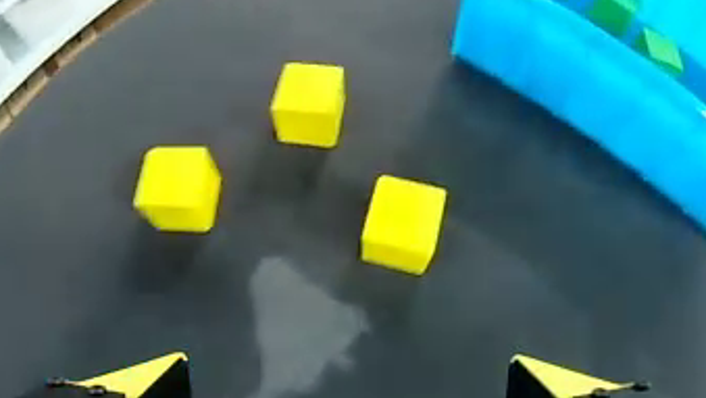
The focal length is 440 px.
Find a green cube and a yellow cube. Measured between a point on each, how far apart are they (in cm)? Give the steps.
Green cube: pixel (611, 11), depth ≈ 24.9 cm
Yellow cube: pixel (402, 224), depth ≈ 17.9 cm
Difference in the image plane ≈ 21.9 cm
Depth difference = 24.9 − 17.9 = 7.0 cm
Distance = √(difference in the image plane² + depth difference²) = √(21.9² + 7.0²) = 23.0 cm
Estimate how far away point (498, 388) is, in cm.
17.6
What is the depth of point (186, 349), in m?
0.18
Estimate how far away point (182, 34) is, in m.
0.27
